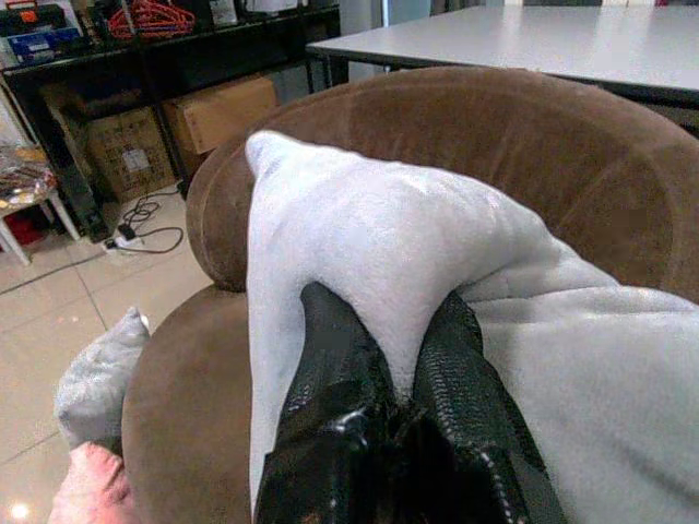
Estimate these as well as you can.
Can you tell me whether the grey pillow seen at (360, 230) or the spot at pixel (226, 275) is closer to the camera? The grey pillow seen at (360, 230) sits closer.
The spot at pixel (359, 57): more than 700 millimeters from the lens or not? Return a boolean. true
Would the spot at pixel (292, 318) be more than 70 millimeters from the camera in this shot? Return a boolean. true
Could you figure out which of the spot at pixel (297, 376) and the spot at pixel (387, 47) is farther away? I'd go with the spot at pixel (387, 47).
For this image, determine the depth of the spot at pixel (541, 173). About 576 millimeters.
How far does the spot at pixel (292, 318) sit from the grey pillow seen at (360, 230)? roughly 31 millimeters
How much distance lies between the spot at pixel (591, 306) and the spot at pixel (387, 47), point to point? I get 1033 millimeters.
